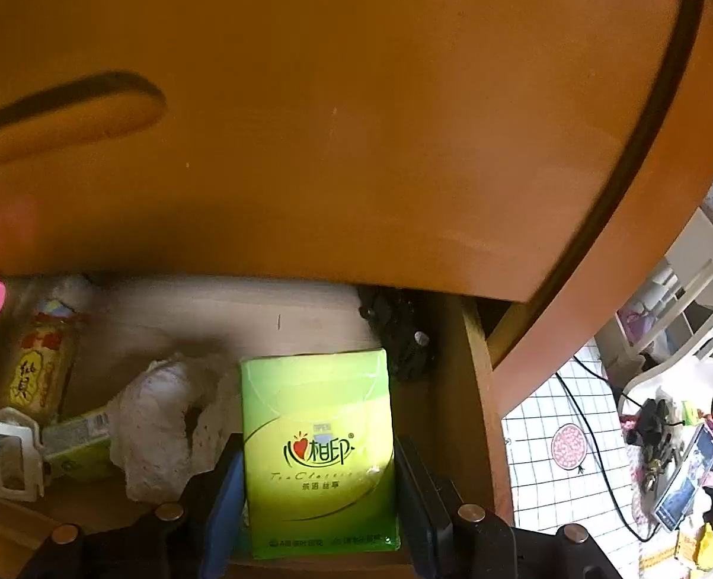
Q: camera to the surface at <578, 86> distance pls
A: About 7.9cm
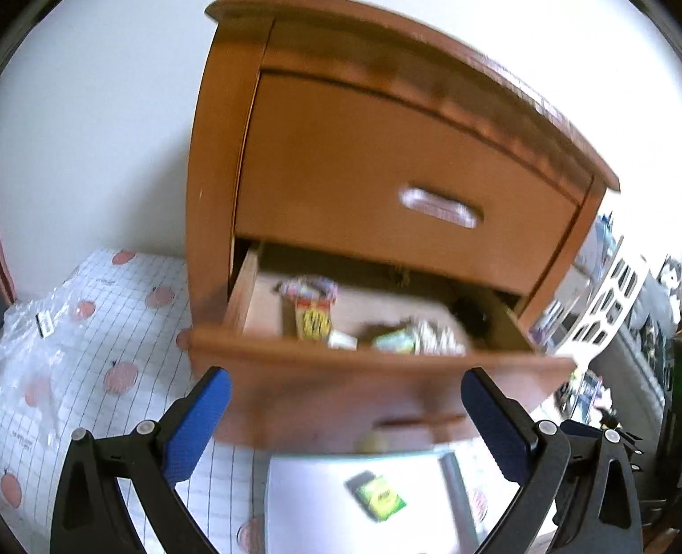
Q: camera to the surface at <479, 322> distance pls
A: About 41.1cm
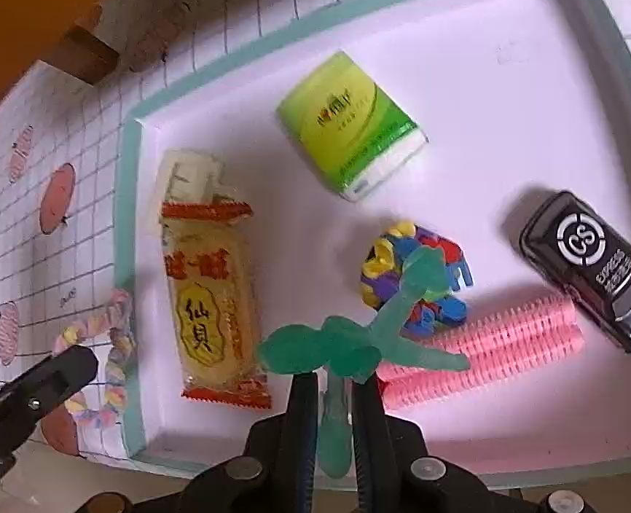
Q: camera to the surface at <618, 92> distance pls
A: About 16.4cm
